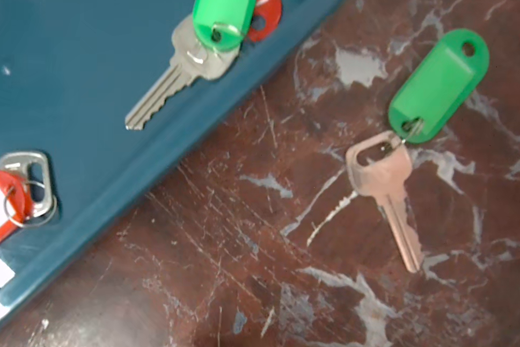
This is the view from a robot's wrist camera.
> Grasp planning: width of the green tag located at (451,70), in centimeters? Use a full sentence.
From the image, the width of the green tag located at (451,70) is estimated at 2 cm.
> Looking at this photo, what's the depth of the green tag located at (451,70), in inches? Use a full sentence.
From the viewpoint of this photo, the green tag located at (451,70) is 6 in away.
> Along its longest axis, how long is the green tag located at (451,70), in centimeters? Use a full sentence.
The span of the green tag located at (451,70) along its longest direction is 5 cm.
